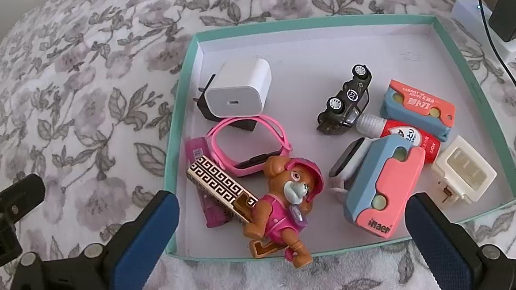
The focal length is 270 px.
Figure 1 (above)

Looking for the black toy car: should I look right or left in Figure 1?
right

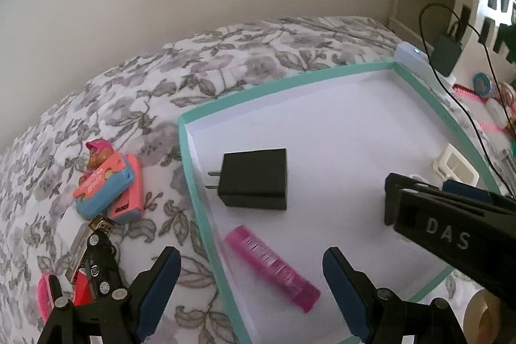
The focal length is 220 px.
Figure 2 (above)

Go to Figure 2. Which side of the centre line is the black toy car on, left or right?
left

